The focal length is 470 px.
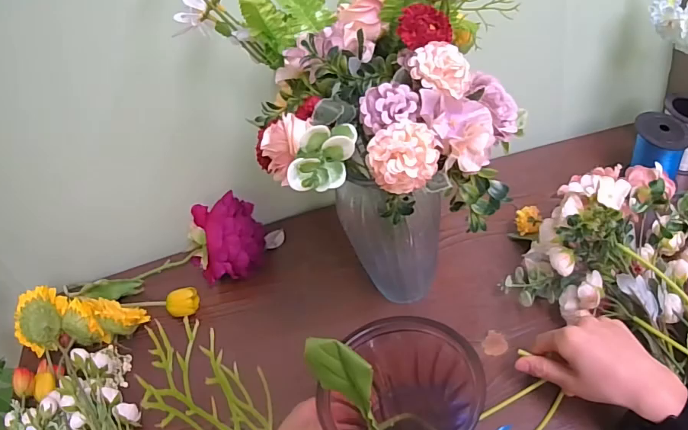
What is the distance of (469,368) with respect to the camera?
261 millimetres

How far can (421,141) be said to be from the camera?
0.900 feet

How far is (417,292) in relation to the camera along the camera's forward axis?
0.52 m

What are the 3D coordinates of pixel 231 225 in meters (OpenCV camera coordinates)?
(-0.151, 0.014, 0.613)

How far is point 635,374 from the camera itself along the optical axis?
328 mm

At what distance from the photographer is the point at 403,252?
46.2 cm

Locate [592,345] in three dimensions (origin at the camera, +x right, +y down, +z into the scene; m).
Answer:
(0.218, 0.114, 0.358)

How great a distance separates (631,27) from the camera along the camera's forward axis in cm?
60.0

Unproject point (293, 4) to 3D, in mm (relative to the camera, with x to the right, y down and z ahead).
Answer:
(-45, -181, 373)

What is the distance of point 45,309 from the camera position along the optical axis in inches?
21.88

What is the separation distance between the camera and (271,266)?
0.65 metres

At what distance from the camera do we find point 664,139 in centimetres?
52.1

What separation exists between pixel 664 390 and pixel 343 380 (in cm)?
28.9
